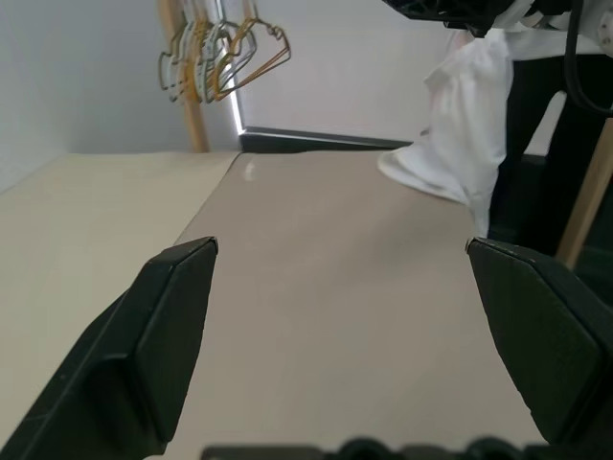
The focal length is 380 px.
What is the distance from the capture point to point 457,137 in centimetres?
57.3

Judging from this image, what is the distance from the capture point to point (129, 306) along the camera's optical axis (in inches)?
2.64

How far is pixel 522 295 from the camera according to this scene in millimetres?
80

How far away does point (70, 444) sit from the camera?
2.17 inches

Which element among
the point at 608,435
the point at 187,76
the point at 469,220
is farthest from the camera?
the point at 187,76

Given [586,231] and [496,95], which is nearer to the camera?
[496,95]

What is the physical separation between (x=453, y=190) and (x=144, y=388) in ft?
1.829

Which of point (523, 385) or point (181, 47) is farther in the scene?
point (181, 47)

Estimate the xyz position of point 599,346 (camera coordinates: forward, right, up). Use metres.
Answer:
(0.059, 0.047, -0.019)

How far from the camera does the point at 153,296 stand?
69mm

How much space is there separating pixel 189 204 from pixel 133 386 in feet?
1.909

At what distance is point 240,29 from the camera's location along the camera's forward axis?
66.8 centimetres

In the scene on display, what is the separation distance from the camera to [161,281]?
73mm

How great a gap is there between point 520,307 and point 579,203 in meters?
0.826

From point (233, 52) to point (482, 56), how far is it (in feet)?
1.325

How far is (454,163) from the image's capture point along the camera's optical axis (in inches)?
22.65

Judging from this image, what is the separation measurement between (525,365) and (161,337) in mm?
74

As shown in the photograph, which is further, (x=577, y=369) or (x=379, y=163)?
(x=379, y=163)

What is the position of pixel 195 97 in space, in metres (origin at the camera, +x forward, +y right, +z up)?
(0.613, -0.178, 0.214)

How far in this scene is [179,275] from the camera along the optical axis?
2.98 inches

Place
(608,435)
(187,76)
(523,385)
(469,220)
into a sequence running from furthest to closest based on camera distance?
(187,76) > (469,220) > (523,385) > (608,435)

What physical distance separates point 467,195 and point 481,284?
493 millimetres

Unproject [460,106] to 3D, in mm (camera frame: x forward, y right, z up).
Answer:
(555, 229, 180)
